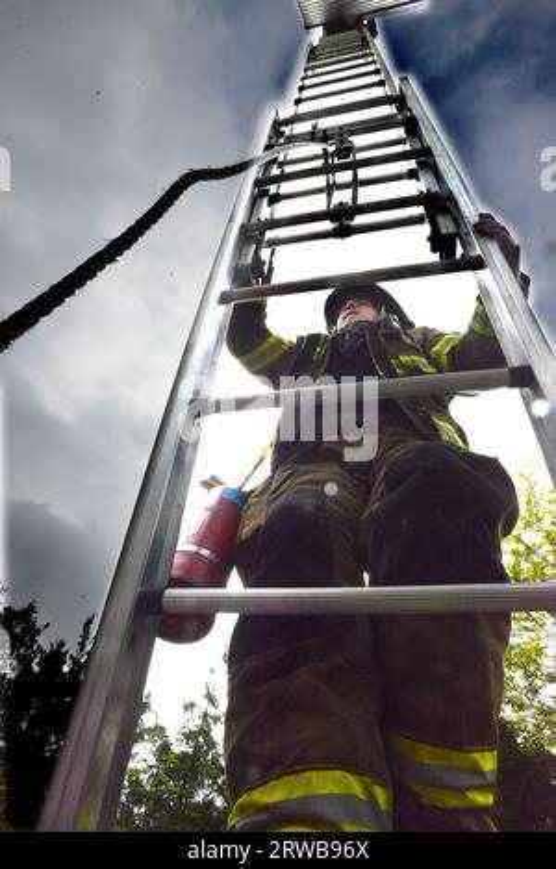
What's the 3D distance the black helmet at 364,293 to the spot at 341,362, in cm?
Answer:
They're about 44.3 centimetres apart.
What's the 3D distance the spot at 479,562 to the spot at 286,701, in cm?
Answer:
They're about 39.1 centimetres apart.
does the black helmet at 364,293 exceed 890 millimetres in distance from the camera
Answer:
Yes
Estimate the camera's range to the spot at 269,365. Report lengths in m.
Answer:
That's 1.769 metres.
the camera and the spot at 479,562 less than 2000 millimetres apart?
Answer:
Yes
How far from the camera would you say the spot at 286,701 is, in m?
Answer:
Depth: 0.956 metres.
